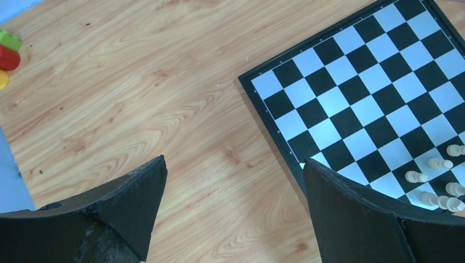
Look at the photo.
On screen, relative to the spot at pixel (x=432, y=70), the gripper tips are lower.
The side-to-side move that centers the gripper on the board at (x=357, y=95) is 17.9 cm to the right.
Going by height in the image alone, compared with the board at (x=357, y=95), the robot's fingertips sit lower.
